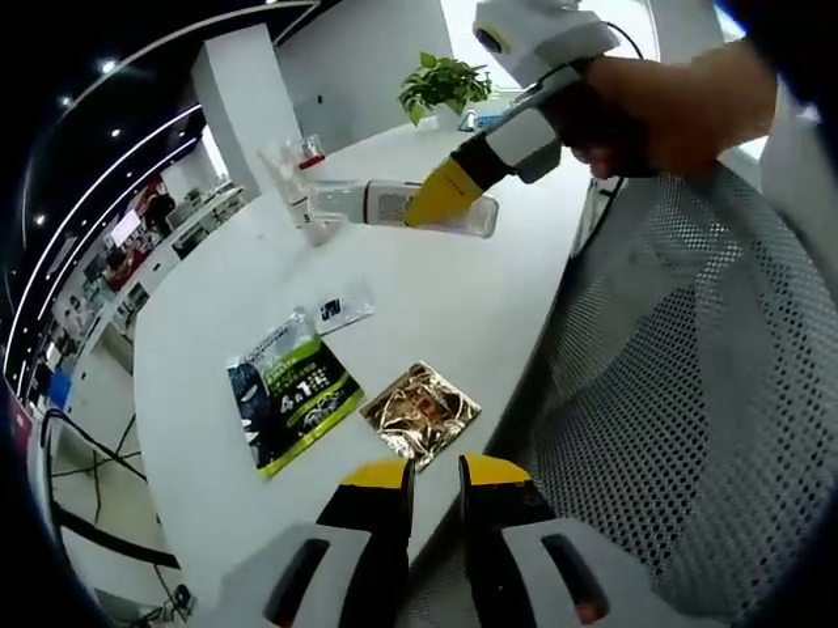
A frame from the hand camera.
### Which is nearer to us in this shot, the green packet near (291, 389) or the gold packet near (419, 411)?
The gold packet is closest.

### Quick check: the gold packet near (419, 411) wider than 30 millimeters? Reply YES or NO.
YES

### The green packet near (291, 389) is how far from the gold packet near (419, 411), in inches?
It comes to 4.7 inches.

